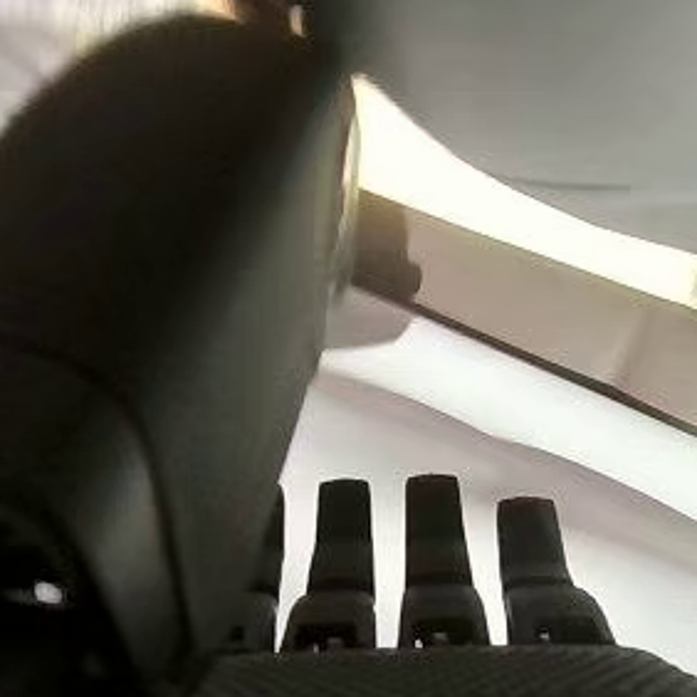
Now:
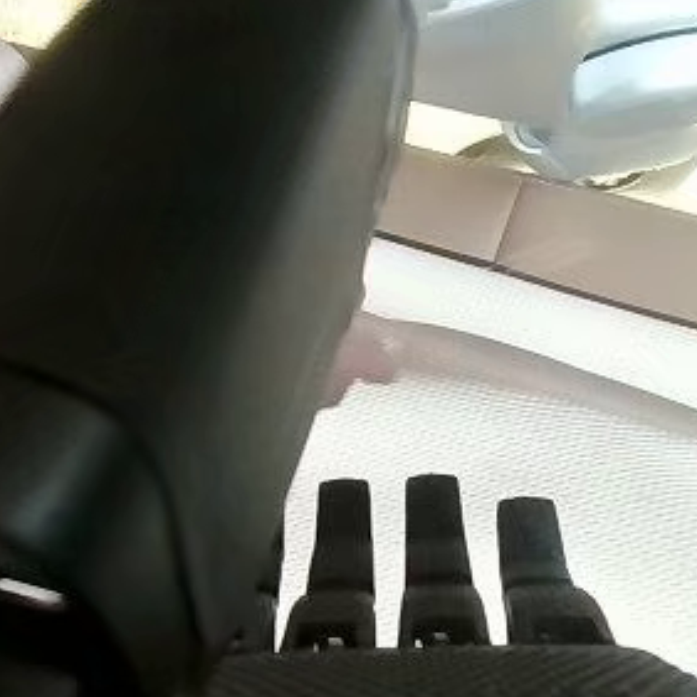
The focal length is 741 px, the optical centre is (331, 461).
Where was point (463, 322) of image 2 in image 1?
[567, 446]
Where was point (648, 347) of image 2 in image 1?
out of view
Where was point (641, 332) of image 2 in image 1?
out of view
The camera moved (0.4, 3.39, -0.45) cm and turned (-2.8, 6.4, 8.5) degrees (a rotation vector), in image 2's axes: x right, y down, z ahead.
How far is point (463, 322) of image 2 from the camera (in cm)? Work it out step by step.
In image 1: (567, 446)
Lens distortion: small
Without the rotation = (567, 446) rotated by (2.8, -6.4, -8.5) degrees = (472, 383)
Shift in y = 383 - 322 = 61 px
Pixels from centre = 383 - 461 = -78 px
Depth = (focal length · move down - pixels from centre · move ahead) / shift = (741 · 3.39 - (-78) · (-0.45)) / 61 = (2511.99 - 35.1) / 61 = 2476.89 / 61 = 40.6 cm
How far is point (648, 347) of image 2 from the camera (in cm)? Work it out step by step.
In image 1: out of view, so can't triangulate
Depth by eye ≈ 38.9 cm
